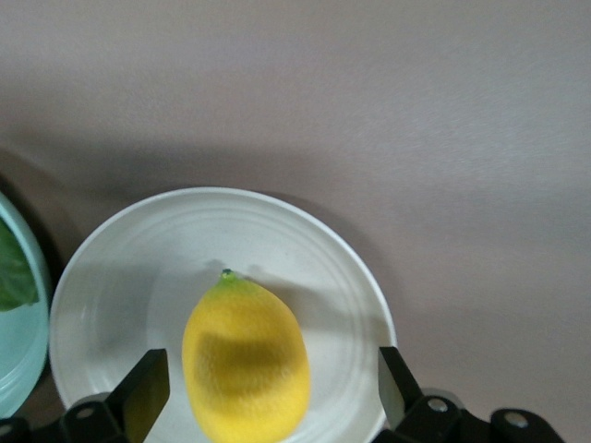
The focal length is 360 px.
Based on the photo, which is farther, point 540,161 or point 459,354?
point 459,354

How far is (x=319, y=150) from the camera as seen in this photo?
0.204 m

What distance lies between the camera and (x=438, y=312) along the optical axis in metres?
0.215

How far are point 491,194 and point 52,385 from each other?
29.5 centimetres

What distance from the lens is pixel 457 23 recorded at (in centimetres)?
18.8

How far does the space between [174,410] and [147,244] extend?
0.345 ft

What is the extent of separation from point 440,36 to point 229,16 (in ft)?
0.375

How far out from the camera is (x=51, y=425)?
0.344ft

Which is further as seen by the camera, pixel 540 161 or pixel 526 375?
pixel 526 375

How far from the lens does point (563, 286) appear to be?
0.680 feet

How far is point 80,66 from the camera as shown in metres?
0.204

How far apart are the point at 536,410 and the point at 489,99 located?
7.52 inches

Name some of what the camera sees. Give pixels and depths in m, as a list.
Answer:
- lemon [246, 365]: 0.155 m
- beige-pink plate [314, 249]: 0.199 m

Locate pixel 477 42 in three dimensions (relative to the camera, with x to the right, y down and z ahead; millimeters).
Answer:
(96, -96, 189)

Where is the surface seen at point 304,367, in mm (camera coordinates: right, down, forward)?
(3, 70, 171)

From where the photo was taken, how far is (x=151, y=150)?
210 mm

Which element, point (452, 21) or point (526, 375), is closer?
point (452, 21)

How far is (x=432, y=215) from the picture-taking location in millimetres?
206
